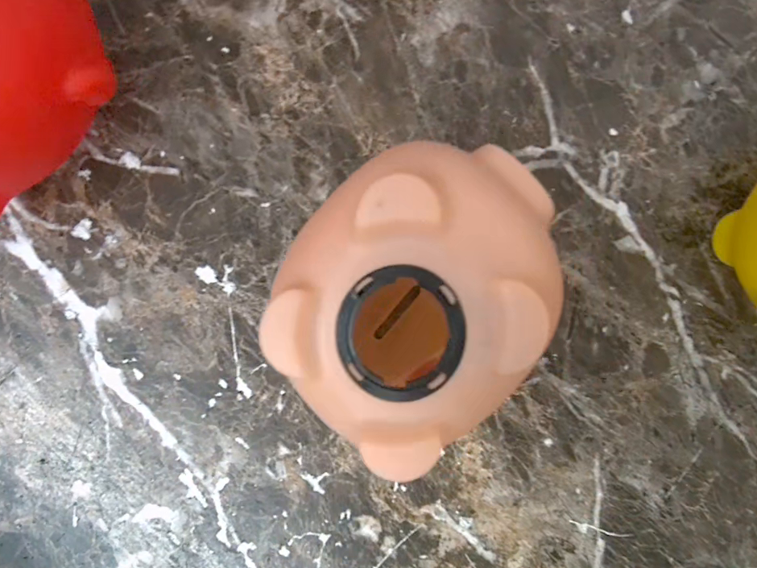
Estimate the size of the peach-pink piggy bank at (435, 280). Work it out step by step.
Actual span: about 11.1 cm
Edge pixels: (308, 403), (537, 183)
Span in pixels = sqrt((537 - 308)^2 + (403 - 183)^2) = 318 px
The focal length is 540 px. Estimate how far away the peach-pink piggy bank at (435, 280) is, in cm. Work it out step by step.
Distance from the camera = focal length * actual span / span in pixels = 540 * 11.1 / 318 = 18.8 cm
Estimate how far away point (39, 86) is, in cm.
19.8
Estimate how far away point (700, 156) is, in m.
0.287
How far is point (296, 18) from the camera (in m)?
0.272
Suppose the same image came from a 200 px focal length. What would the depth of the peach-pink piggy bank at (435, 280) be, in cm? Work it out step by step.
Distance from the camera = focal length * actual span / span in pixels = 200 * 11.1 / 318 = 7.0 cm
